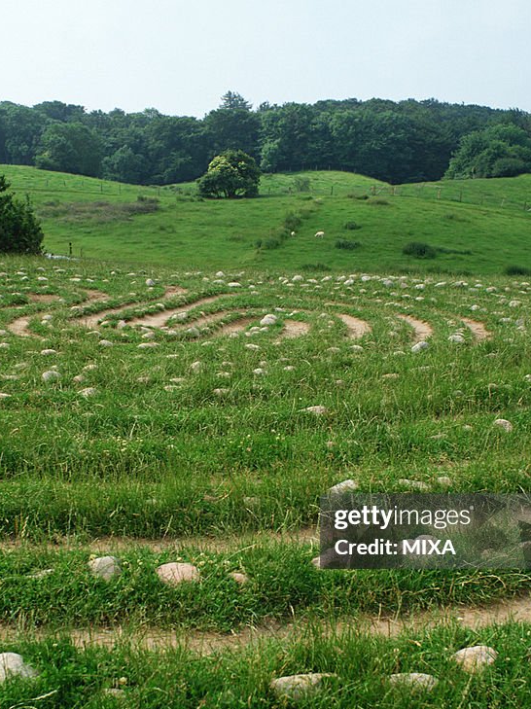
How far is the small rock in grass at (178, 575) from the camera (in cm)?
453.1
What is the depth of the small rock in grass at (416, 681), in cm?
347.1
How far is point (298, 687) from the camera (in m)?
3.422
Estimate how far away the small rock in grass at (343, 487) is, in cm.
581.2
